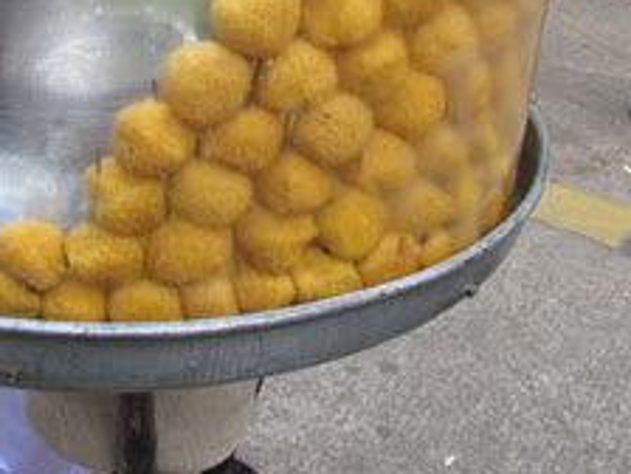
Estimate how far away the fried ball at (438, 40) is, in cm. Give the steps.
Edge pixels: (412, 62), (474, 24)
True span ≈ 6.8 cm
Apparent span = √((474 − 412)² + (62 − 24)²) = 73 px
Focal length ≈ 1010 px
Distance = focal length × true span ÷ apparent span = 1010 × 6.8 ÷ 73 = 94.1 cm
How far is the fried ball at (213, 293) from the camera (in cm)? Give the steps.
Edge pixels: (181, 296), (237, 296)
True span ≈ 5.1 cm
Apparent span = 237 − 181 = 56 px
Distance = focal length × true span ÷ apparent span = 1010 × 5.1 ÷ 56 = 92.0 cm
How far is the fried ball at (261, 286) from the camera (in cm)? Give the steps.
Edge pixels: (234, 289), (295, 289)
True span ≈ 5.7 cm
Apparent span = 295 − 234 = 61 px
Distance = focal length × true span ÷ apparent span = 1010 × 5.7 ÷ 61 = 94.4 cm
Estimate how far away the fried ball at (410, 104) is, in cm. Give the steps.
Edge pixels: (374, 107), (446, 107)
True span ≈ 6.8 cm
Apparent span = 446 − 374 = 72 px
Distance = focal length × true span ÷ apparent span = 1010 × 6.8 ÷ 72 = 95.4 cm
